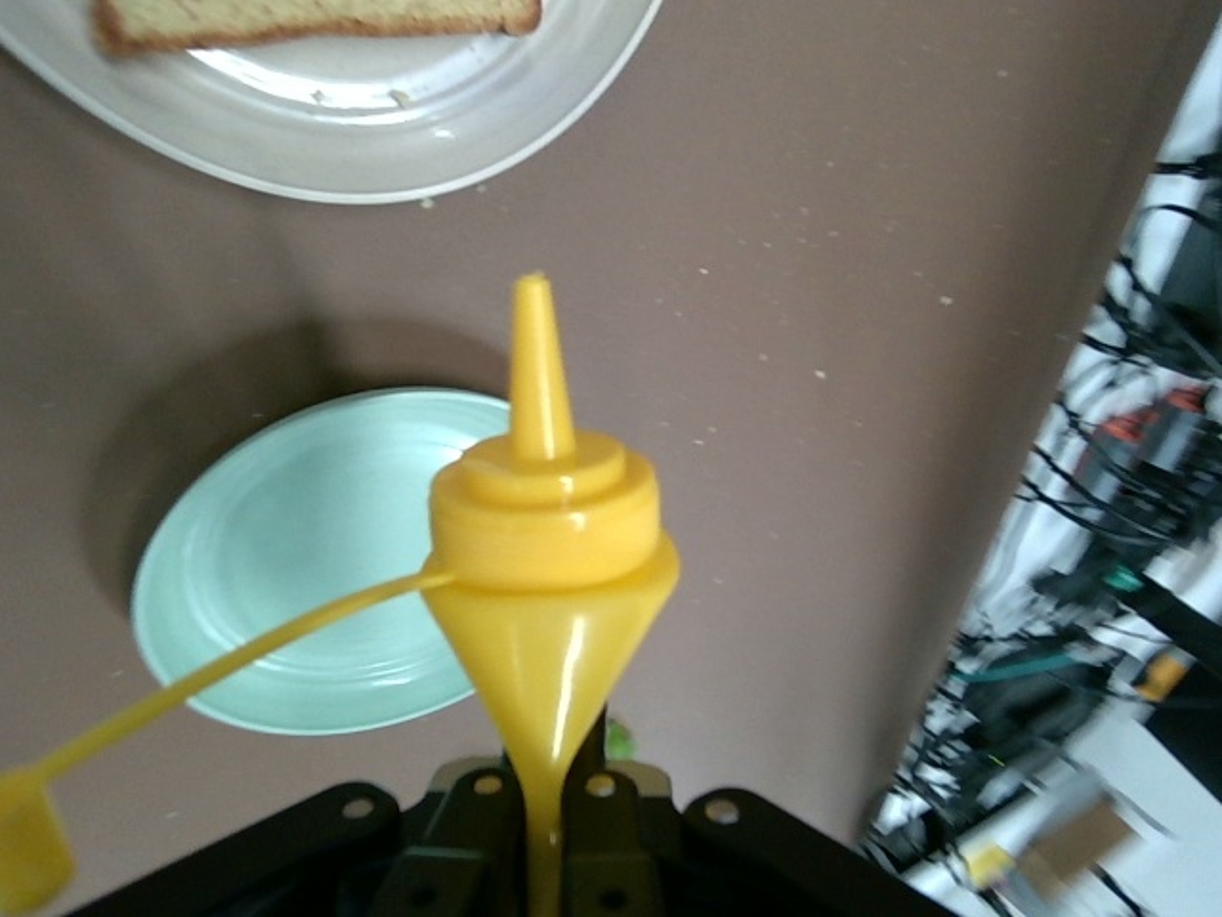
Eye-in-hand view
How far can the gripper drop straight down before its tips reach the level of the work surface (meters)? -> I'd estimate 0.176 m.
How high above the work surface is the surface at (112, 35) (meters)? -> Its height is 0.021 m.
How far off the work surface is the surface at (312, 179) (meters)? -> It's 0.020 m up.
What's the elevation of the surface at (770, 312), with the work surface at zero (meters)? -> It's 0.000 m up.
